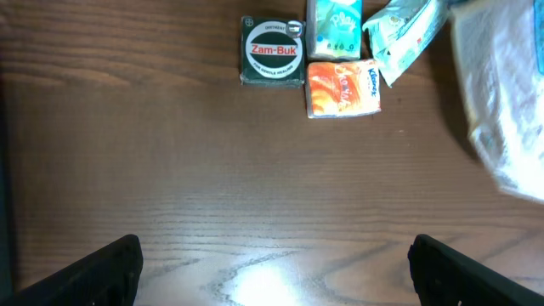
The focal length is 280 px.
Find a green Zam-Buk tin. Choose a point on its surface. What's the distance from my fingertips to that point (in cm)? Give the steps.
Where the fingertips would meet: at (271, 251), depth ~ 9.5 cm
Green Zam-Buk tin: at (273, 43), depth ~ 26.9 cm
Ahead = object depth - fingertip depth = 26.9 - 9.5 = 17.4 cm
Right of the fingertips ~ 0.0 cm
Down from the fingertips ~ -14.1 cm
Distance = sqrt(ahead**2 + right**2 + down**2) = sqrt(17.4**2 + 0.0**2 + (-14.1)**2) = 22.4 cm
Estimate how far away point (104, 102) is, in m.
0.274
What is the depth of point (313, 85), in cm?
27.2
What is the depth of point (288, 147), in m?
0.299
